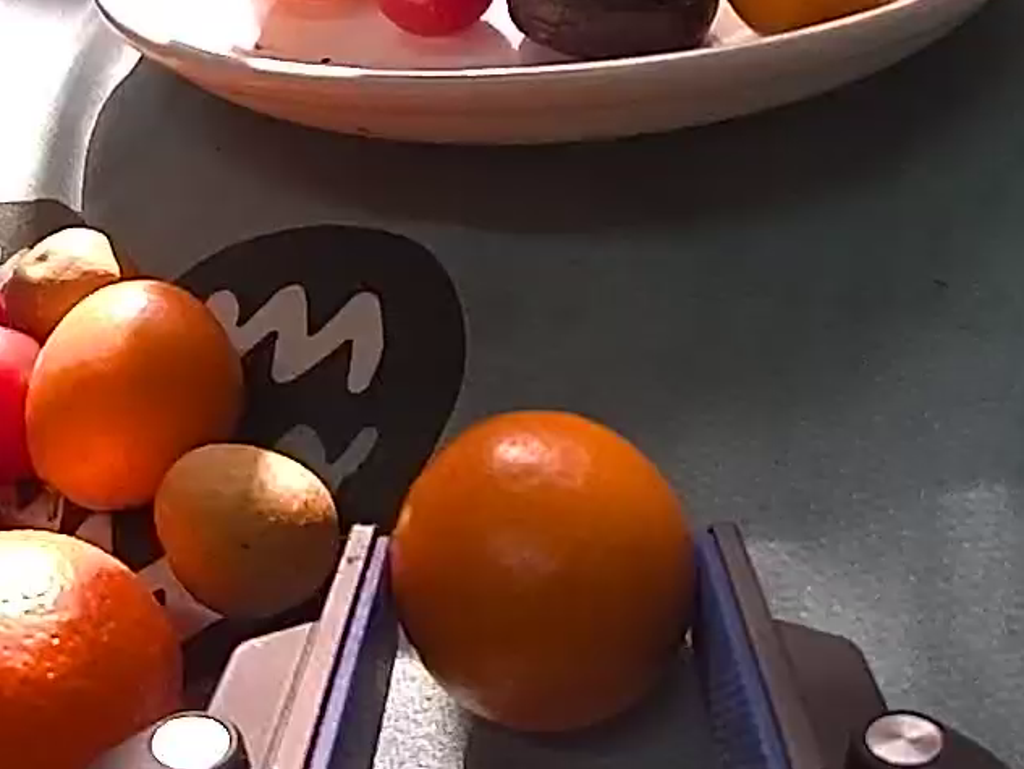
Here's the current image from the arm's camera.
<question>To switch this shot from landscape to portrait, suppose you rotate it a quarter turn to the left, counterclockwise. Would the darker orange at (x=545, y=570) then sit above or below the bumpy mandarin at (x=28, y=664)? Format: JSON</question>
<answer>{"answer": "above"}</answer>
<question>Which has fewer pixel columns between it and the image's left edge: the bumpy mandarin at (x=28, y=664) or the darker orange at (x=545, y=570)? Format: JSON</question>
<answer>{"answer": "the bumpy mandarin"}</answer>
